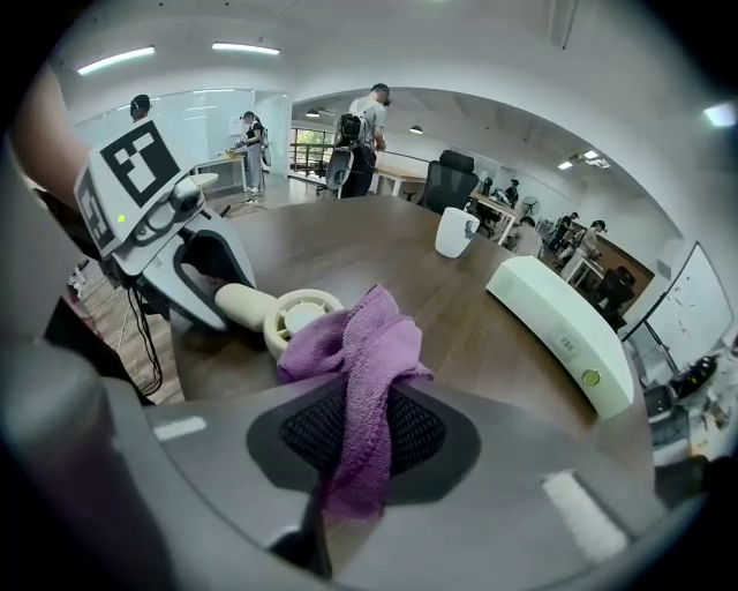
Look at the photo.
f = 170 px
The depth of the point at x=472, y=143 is 351.0 centimeters.
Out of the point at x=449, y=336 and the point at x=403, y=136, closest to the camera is the point at x=449, y=336.
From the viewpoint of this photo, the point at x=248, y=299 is 14.8 centimeters away.
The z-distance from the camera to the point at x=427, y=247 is 38.0 centimeters.
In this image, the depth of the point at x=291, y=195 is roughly 305.6 centimeters.
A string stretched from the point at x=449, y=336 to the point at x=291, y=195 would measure 381.1 centimeters.
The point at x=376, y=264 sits 28.8 centimeters from the camera.
